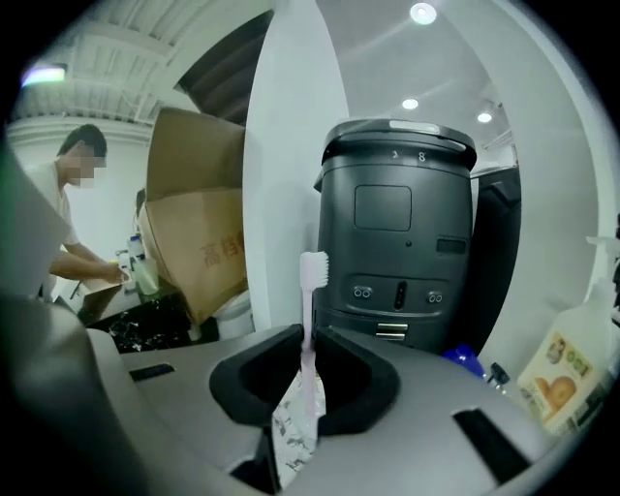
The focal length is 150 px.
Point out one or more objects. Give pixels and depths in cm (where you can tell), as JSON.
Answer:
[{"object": "pale pink toothbrush", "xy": [310, 319]}, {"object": "open cardboard box", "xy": [200, 242], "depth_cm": 45.5}, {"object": "dark grey bin", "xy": [398, 232], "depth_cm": 37.3}, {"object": "yellow label", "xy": [562, 372]}, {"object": "white pillar", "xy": [280, 175], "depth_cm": 50.5}]

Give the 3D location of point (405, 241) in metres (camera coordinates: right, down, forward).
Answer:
(0.266, -0.018, 0.371)

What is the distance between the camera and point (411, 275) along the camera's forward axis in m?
0.379

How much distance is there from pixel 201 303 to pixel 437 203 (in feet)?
2.783

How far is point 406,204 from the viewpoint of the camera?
35.5cm

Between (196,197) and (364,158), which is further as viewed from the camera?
(196,197)

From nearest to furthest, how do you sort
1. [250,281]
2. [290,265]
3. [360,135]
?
[360,135]
[250,281]
[290,265]

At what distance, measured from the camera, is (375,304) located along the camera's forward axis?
0.422 metres

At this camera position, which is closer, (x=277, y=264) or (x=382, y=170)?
(x=382, y=170)

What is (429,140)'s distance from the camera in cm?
27.3

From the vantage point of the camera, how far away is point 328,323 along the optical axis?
48.9cm

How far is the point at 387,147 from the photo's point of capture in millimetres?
341

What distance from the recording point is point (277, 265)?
543mm

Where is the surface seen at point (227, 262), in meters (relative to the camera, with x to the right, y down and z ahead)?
(-0.353, 0.059, 0.558)

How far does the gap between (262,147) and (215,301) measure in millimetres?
602

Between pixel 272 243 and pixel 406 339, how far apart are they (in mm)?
579

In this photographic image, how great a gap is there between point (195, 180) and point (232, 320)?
0.737m

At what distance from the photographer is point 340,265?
0.453 meters
